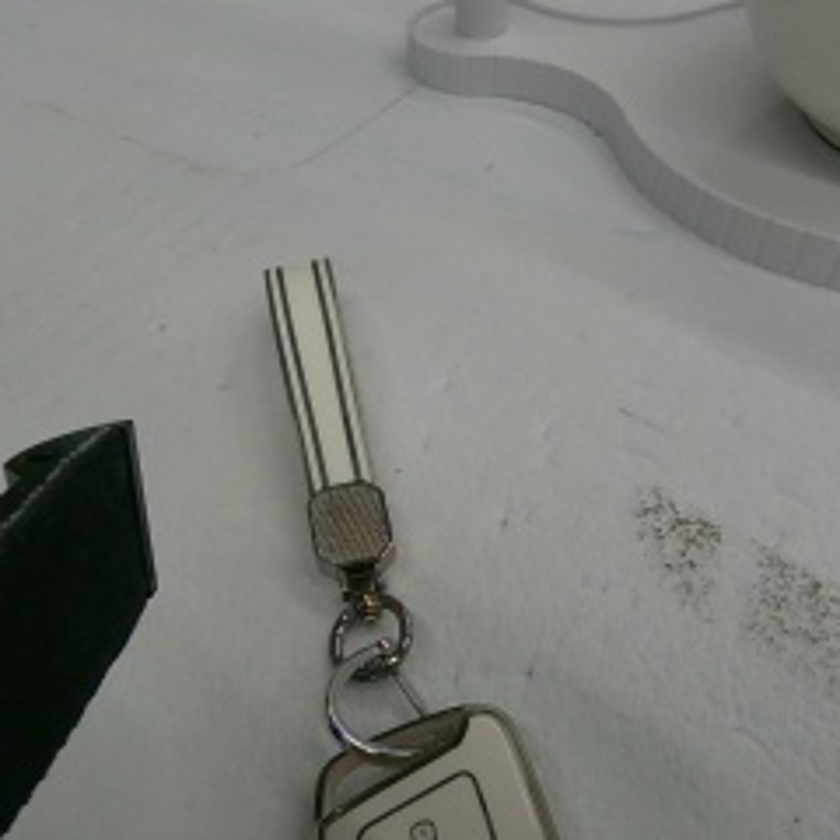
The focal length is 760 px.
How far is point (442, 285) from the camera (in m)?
0.215
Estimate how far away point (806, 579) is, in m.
0.150
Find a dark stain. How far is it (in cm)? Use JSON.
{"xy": [810, 621], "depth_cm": 14.5}
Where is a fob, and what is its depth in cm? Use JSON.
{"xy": [460, 796], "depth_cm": 11.3}
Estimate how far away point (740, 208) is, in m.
0.212
